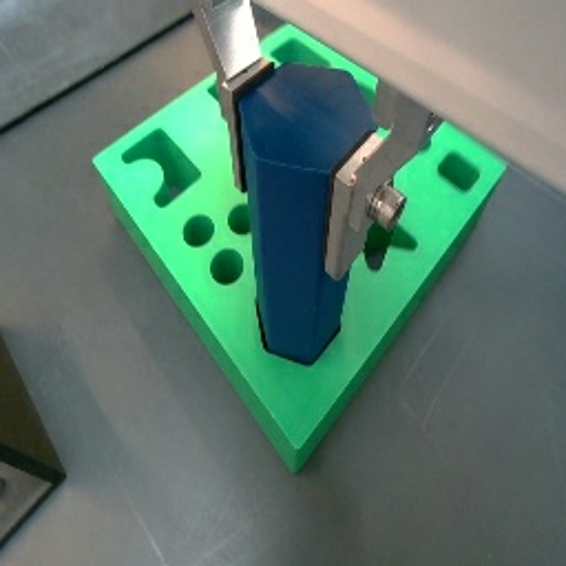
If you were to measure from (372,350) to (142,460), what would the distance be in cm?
15.6

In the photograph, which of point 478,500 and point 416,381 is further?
point 416,381

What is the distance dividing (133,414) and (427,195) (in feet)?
0.785

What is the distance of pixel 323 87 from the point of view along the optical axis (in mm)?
140

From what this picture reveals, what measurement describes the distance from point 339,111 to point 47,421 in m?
0.241

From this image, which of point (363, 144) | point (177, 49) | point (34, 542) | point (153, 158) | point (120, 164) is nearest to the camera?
point (363, 144)

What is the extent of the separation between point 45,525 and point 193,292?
0.139 metres

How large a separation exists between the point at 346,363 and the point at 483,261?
0.166 meters

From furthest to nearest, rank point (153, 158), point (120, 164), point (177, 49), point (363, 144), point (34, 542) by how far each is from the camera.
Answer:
point (177, 49)
point (153, 158)
point (120, 164)
point (34, 542)
point (363, 144)

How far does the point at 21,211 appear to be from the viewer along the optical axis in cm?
31.6

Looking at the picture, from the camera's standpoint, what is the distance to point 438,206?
0.246m

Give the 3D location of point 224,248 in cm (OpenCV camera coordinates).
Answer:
(-3.5, -1.7, 23.2)

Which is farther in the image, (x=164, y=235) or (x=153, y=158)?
(x=153, y=158)

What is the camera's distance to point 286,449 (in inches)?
7.72

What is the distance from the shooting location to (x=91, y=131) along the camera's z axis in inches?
14.26

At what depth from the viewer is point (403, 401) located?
0.780ft

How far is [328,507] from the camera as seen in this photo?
0.210 metres

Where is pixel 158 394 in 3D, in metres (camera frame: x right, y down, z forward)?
(-0.083, 0.059, 0.242)

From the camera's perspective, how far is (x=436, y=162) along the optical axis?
0.871ft

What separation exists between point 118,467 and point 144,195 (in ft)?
0.465

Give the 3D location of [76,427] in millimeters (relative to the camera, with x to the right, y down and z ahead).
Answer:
(-136, 74, 233)

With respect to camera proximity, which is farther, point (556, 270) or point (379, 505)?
point (556, 270)

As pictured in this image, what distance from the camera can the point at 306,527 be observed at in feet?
0.677
